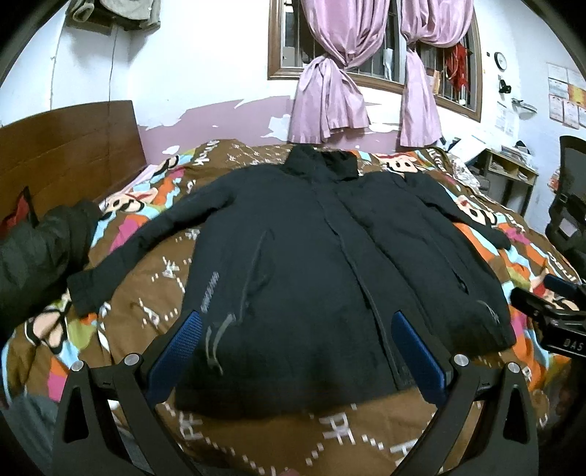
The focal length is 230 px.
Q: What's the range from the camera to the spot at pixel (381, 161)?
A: Its depth is about 115.0 cm.
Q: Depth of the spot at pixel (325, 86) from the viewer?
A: That's 102.9 cm.
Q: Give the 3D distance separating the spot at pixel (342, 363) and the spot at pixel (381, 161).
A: Around 122.0 cm.
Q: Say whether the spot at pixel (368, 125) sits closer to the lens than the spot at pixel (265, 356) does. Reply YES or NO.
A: NO.
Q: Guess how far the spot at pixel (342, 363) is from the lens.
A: The depth is 18.5 cm.
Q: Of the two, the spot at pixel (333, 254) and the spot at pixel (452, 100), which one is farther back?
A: The farther one is the spot at pixel (452, 100).
